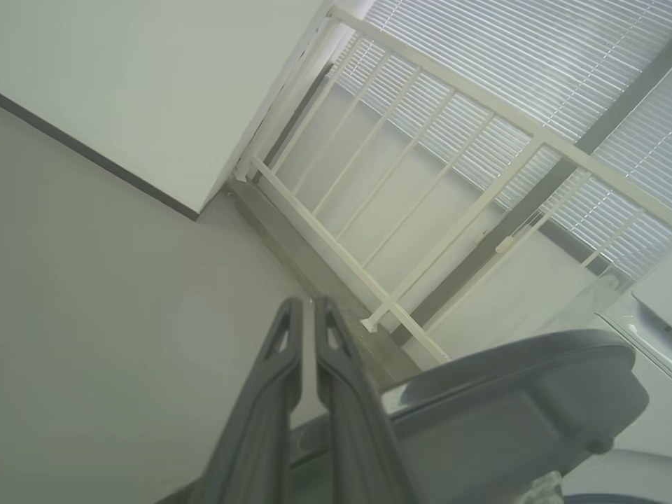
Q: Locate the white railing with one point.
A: (429, 211)
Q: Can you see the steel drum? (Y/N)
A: N
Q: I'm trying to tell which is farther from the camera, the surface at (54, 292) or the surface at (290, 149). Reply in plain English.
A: Comparing the surface at (54, 292) with the surface at (290, 149), the object at greater depth is the surface at (290, 149).
